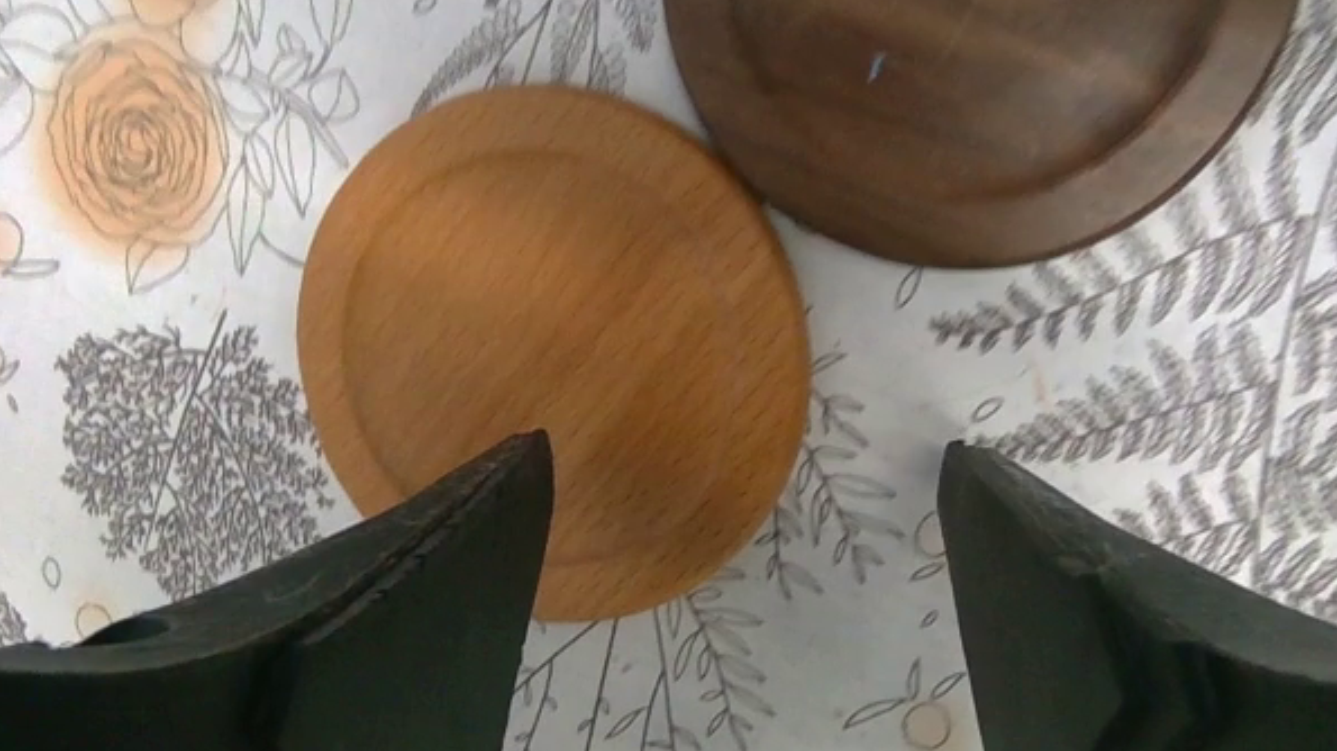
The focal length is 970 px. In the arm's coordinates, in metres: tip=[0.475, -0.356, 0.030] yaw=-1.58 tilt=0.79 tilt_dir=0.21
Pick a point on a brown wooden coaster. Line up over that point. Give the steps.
Brown wooden coaster: at (551, 286)
Where the gripper would land: (750, 462)
Gap right in the image ≈ -0.033 m
Gap up in the image ≈ 0.027 m
Image right, in the arm's axes = (cos(yaw), sin(yaw)) = (cos(-1.58), sin(-1.58)) = (-0.009, -1.000)
Image up, in the arm's axes = (-sin(yaw), cos(yaw)) = (1.000, -0.009)
Move = gap right × image right + gap up × image up = -0.033 × (-0.009, -1.000) + 0.027 × (1.000, -0.009) = (0.027, 0.033) m
Target = tip + move = (0.475, -0.356) + (0.027, 0.033) = (0.502, -0.323) m
Distance to move = √(0.027² + 0.033²) = 0.043 m
Lined up before the move (within 0.02 m)? 0.043 ≥ 0.02, so no
